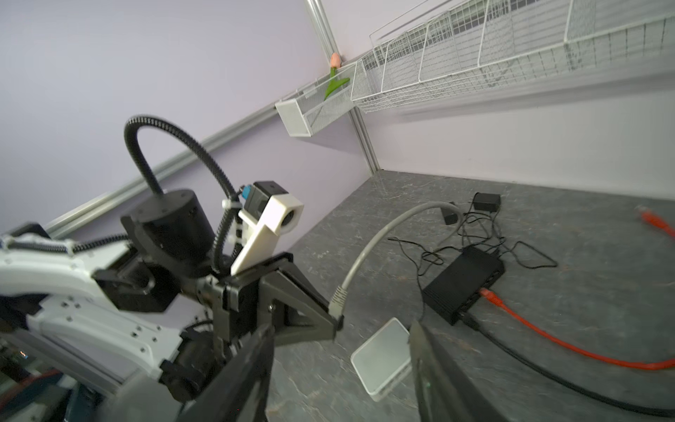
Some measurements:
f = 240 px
Prompt: Shift needed to aim at the white box near 383,358, excluding any forward motion?
Response: Go 0.071 m to the right and 0.292 m down.

Prompt: Along the tool's pointing axis, how far past the tip is the white box near 383,358?
Response: Looks like 0.173 m.

